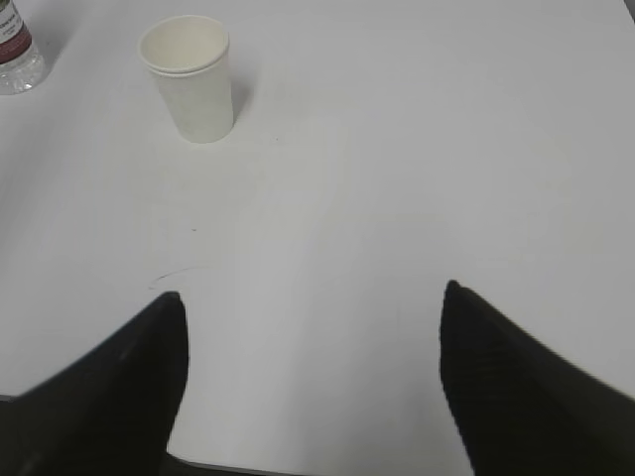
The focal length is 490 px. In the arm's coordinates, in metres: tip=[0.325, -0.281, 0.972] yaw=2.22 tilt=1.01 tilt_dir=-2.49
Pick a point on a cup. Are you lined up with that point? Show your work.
Cup: pixel (189, 76)
Spot straight below the gripper: (312, 451)
Gap right in the picture: about -0.093 m
Gap up in the picture: about 0.254 m
Picture right, in the arm's axes = (cos(yaw), sin(yaw)) = (cos(2.22), sin(2.22)) = (-0.605, 0.797)
Picture up, in the arm's axes = (-sin(yaw), cos(yaw)) = (-0.797, -0.605)
Move = gap right * picture right + gap up * picture up = -0.093 * (-0.605, 0.797) + 0.254 * (-0.797, -0.605) = (-0.146, -0.228) m
New position = tip + move = (0.325, -0.281) + (-0.146, -0.228) = (0.179, -0.509) m
Distance to move = sqrt((-0.146)^2 + (-0.228)^2) = 0.271 m
Lined up (within 0.02 m)? 0.271 >= 0.02, so no
